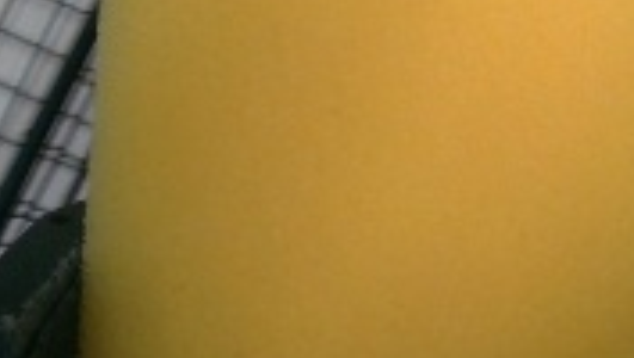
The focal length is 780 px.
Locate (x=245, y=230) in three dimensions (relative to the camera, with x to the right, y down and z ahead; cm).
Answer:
(-0.7, 0.5, 7.4)

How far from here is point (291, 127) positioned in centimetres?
7.4

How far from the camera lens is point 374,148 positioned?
74 millimetres

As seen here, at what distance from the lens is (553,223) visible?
0.074 m

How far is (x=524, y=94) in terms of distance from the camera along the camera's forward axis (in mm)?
74

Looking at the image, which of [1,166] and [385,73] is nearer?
[385,73]

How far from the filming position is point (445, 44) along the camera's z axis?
7.4 cm

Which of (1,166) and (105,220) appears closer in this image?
(105,220)

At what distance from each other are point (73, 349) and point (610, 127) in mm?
57

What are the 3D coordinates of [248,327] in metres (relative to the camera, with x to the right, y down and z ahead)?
(-0.006, 0.014, 0.073)

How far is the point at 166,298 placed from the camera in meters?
0.074

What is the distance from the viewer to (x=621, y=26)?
0.245 feet

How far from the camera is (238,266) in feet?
0.242

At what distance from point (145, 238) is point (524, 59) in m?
0.040

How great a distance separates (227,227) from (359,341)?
0.017m

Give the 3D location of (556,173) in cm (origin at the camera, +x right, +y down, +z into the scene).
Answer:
(2.3, 0.0, 7.4)

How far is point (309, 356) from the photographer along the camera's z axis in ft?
0.239

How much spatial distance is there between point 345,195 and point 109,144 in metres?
0.023

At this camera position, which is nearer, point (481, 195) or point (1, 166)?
point (481, 195)

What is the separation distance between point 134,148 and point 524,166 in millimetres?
37

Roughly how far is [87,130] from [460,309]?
15.4 centimetres
